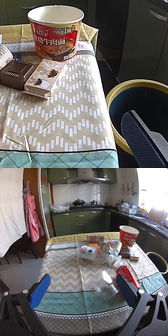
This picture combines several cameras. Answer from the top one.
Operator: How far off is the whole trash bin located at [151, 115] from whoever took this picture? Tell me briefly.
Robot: The whole trash bin located at [151, 115] has a depth from the camera of 20 in.
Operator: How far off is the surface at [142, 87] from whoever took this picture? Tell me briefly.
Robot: The surface at [142, 87] has a depth from the camera of 19 in.
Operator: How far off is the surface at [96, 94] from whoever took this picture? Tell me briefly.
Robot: The surface at [96, 94] has a depth from the camera of 14 in.
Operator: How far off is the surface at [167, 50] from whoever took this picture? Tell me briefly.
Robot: The surface at [167, 50] has a depth from the camera of 32 in.
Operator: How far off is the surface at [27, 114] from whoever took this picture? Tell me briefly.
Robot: The surface at [27, 114] has a depth from the camera of 12 in.
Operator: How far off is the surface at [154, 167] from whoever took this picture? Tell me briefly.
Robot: The surface at [154, 167] has a depth from the camera of 3 in.
